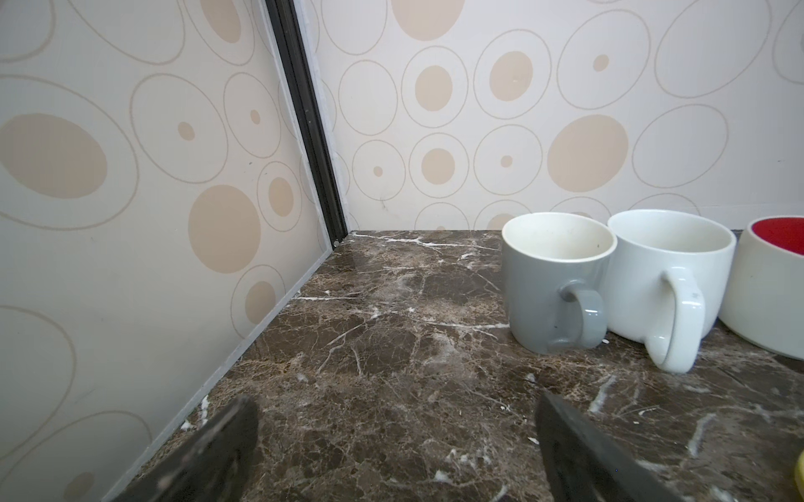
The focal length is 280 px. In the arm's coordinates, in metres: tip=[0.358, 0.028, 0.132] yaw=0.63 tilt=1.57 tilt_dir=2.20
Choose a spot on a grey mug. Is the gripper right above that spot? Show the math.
Grey mug: at (553, 278)
Spot straight below the gripper: below the picture
Error right in the picture ≈ 0.110 m
Error up in the picture ≈ 0.108 m
Picture right, in the arm's axes = (cos(yaw), sin(yaw)) = (cos(0.63), sin(0.63)) = (0.808, 0.589)
Picture up, in the arm's axes = (-sin(yaw), cos(yaw)) = (-0.589, 0.808)
Move = error right · picture right + error up · picture up = 0.110 · (0.808, 0.589) + 0.108 · (-0.589, 0.808) = (0.025, 0.152) m
Target = tip + move = (0.358, 0.028) + (0.025, 0.152) = (0.383, 0.180) m
Distance to move = √(0.025² + 0.152²) = 0.154 m
Lined up (within 0.02 m)? 0.154 ≥ 0.02, so no
